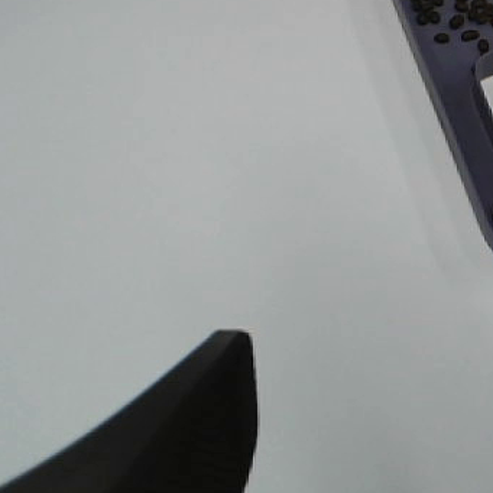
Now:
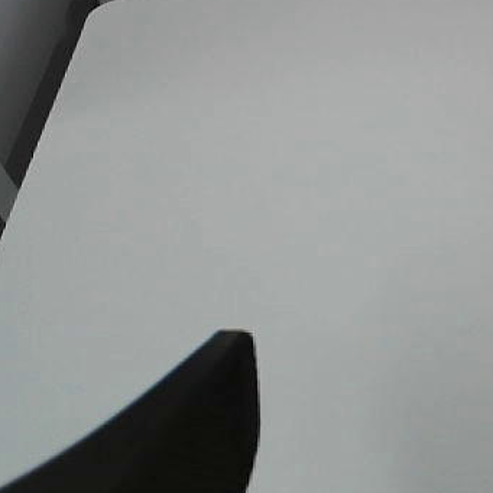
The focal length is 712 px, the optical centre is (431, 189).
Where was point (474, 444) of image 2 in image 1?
[316, 382]
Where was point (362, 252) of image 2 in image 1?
[147, 214]
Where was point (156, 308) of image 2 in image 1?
out of view
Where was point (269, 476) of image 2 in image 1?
out of view
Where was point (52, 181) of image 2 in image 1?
out of view
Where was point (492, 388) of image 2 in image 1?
[322, 319]
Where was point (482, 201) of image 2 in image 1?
[269, 125]
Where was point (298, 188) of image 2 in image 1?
[52, 161]
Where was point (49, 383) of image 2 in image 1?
out of view
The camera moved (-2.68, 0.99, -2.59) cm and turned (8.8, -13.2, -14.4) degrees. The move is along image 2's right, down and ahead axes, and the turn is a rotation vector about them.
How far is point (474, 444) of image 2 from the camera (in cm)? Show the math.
Match in image 1: (316, 382)
Lens distortion: small
Corrected for the turn = (316, 382) rotated by (-8.8, 13.2, 14.4) degrees = (418, 484)
Shift in x = 418 - 474 = -56 px
Pixels from centre = 418 - 431 = -13 px
Depth = (focal length × move right - pixels from centre × move ahead) / shift = (712 × (-2.68) - (-13) × (-2.59)) / (-56) = (-1908.16 - 33.67) / (-56) = -1941.83 / (-56) = 34.7 cm
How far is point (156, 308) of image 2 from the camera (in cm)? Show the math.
Match in image 1: out of view, so can't triangulate
Depth by eye ≈ 43.0 cm
